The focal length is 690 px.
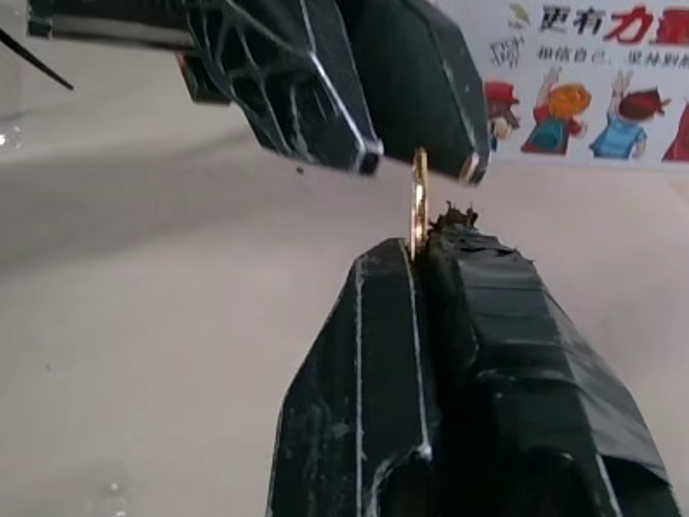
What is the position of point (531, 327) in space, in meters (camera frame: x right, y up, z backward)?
(0.019, -0.007, -0.068)

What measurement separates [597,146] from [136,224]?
0.228m

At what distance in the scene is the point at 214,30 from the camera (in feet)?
0.419

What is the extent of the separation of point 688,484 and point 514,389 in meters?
0.226

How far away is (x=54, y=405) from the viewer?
27.1 centimetres

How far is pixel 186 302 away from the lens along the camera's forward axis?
0.975 ft

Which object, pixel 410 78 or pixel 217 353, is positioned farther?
pixel 217 353

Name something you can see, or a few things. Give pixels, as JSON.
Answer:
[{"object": "coin", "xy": [419, 193]}]

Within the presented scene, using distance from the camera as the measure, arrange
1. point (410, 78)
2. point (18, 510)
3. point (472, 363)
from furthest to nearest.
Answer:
point (18, 510) → point (410, 78) → point (472, 363)

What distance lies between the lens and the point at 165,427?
265mm

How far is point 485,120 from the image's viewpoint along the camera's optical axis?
117 mm

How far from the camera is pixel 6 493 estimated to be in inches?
9.92

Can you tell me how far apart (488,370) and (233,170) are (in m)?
0.294

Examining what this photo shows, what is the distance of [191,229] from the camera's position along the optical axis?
322 mm

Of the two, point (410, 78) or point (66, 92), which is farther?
point (66, 92)

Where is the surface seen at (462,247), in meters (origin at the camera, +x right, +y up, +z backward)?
(0.015, 0.001, -0.086)

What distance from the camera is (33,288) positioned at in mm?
304

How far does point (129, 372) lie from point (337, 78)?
0.210 metres
